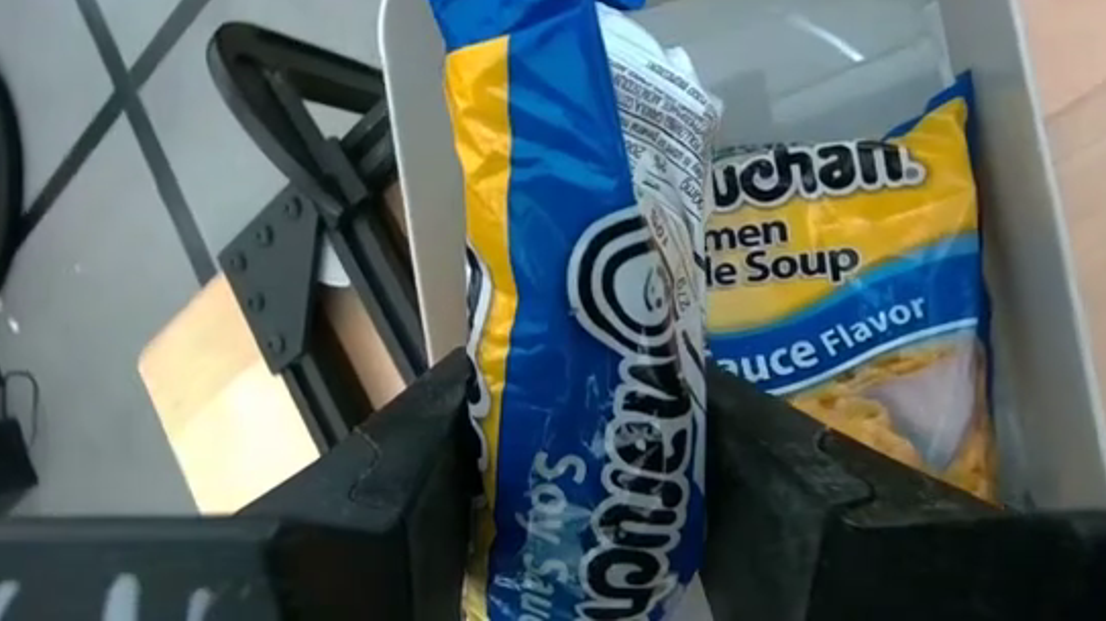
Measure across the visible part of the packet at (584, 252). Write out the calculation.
Actual size ≈ 2.9 cm
Endpoints: (467, 261), (698, 245)
Size in the image = √((698 - 467)² + (261 - 245)²) = 232 px
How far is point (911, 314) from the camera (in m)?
0.154
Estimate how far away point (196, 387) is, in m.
0.321
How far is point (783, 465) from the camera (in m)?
0.067
